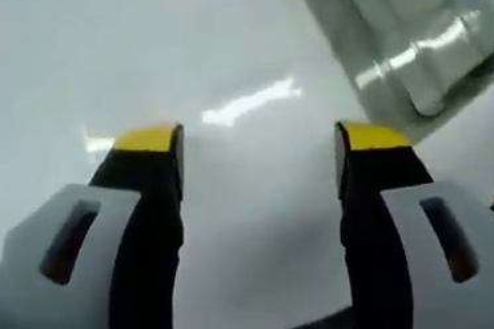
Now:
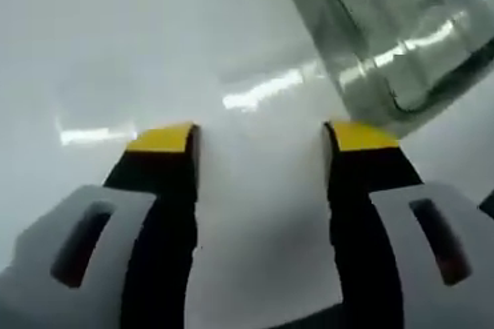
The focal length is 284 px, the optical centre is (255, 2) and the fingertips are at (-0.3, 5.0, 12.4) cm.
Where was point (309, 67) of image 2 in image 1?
[326, 71]
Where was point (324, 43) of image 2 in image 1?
[342, 49]
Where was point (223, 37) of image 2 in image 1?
[241, 46]
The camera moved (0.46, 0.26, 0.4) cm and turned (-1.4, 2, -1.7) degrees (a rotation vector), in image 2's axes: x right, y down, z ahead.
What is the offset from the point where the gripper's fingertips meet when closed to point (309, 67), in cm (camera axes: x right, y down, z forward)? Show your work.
Match in image 1: (326, 71)
Lens distortion: small
Corrected for the turn = (326, 71) rotated by (1.4, -2, 1.7) degrees = (313, 65)
Shift in x = 313 − 309 = 4 px, too small to triangulate
Estimated depth ≈ 14.6 cm
Right of the camera = (x − centre x) × depth ÷ focal length = (309 − 255) × 14.6 ÷ 284 = 2.8 cm
Down from the camera = (y − centre y) × depth ÷ focal length = (67 − 2) × 14.6 ÷ 284 = 3.3 cm
Offset = (right, down, depth) − fingertips = (2.8, 3.3, 14.6) − (-0.3, 5.0, 12.4) = (3.1, -1.7, 2.2) cm
Is that point where the fingertips would close? no
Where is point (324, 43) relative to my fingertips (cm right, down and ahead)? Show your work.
Match in image 1: (342, 49)
Lens distortion: small
Corrected for the turn = (342, 49) rotated by (1.4, -2, 1.7) degrees = (330, 44)
Shift in x = 330 − 324 = 6 px, too small to triangulate
Estimated depth ≈ 14.7 cm
Right of the camera ≈ 3.7 cm
Down from the camera ≈ 2.2 cm
Offset = (right, down, depth) − fingertips = (3.7, 2.2, 14.7) − (-0.3, 5.0, 12.4) = (4.0, -2.8, 2.3) cm
Is that point where the fingertips would close? no
